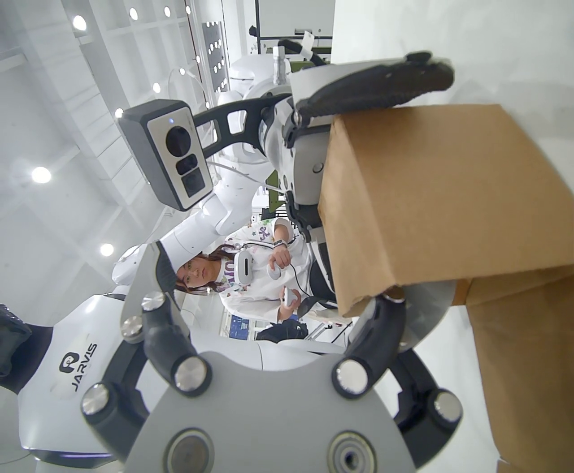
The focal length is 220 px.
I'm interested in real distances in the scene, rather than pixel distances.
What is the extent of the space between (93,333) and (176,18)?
24.561 ft

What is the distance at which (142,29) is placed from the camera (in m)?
4.222

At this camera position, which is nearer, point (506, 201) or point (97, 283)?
point (506, 201)

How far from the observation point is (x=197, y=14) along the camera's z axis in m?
5.275

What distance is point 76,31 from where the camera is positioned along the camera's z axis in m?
3.360

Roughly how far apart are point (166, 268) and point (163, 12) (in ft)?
23.940

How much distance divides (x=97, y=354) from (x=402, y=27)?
589 millimetres

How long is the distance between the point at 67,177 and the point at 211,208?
16.181ft

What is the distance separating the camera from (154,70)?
4.722 meters

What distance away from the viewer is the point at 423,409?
6.2cm

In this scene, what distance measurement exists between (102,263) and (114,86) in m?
3.572

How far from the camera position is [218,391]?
0.055 meters

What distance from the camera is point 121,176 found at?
444.7cm

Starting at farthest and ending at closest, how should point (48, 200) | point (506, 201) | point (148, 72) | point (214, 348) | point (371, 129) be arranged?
1. point (148, 72)
2. point (48, 200)
3. point (214, 348)
4. point (371, 129)
5. point (506, 201)

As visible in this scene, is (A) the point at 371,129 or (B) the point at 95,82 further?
(B) the point at 95,82

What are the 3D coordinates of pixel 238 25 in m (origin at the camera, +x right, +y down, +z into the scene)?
(-1.109, -4.832, 5.066)

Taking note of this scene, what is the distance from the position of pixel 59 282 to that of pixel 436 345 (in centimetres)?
528.3

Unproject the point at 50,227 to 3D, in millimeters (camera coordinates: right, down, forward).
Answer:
(-3972, 104, 3370)

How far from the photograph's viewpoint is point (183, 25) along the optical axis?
529.1 cm

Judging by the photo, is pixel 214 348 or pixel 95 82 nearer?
pixel 214 348

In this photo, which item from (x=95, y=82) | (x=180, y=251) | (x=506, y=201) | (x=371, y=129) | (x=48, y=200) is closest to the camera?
(x=506, y=201)

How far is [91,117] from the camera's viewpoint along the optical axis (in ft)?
12.619

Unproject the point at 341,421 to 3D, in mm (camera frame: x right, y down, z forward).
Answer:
(14, 51, 51)
